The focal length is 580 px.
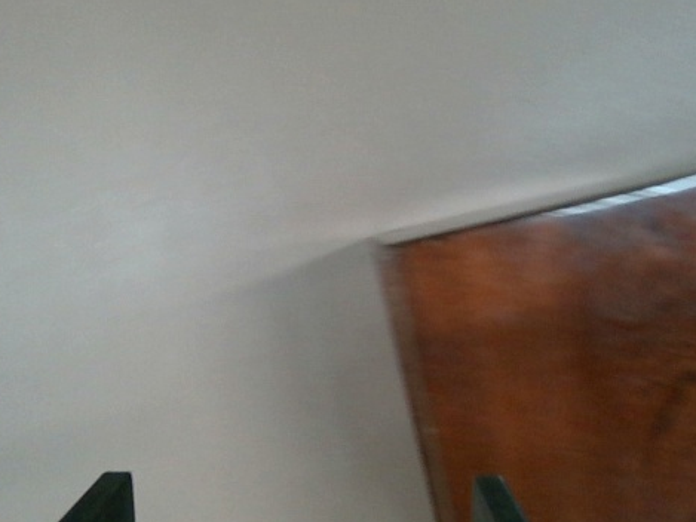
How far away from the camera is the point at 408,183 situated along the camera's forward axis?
1.781 feet

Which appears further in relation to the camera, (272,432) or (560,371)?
(272,432)

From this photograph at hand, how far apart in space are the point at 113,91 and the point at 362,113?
0.763 ft

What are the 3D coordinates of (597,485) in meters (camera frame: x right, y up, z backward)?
(0.152, -0.138, -0.346)

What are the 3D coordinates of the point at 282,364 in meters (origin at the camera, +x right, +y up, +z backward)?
(-0.064, -0.100, -0.553)

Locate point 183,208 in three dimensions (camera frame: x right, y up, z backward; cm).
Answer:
(-15.6, 4.9, -54.3)

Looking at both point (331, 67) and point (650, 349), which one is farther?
point (331, 67)

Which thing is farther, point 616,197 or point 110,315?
point 110,315

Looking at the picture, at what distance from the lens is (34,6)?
0.531 m

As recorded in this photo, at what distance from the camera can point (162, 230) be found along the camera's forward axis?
54.5cm

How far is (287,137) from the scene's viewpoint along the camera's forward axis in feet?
1.771

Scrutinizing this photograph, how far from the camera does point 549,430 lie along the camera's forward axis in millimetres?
343

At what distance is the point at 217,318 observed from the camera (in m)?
0.550

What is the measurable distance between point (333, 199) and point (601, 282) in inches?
10.69

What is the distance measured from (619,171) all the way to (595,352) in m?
0.268

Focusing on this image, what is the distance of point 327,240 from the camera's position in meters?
0.546

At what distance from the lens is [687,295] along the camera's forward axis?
1.112ft

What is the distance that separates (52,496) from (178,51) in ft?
1.488

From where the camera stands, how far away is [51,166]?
0.540m

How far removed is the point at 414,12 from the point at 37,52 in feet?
1.147

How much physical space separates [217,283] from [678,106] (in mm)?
462
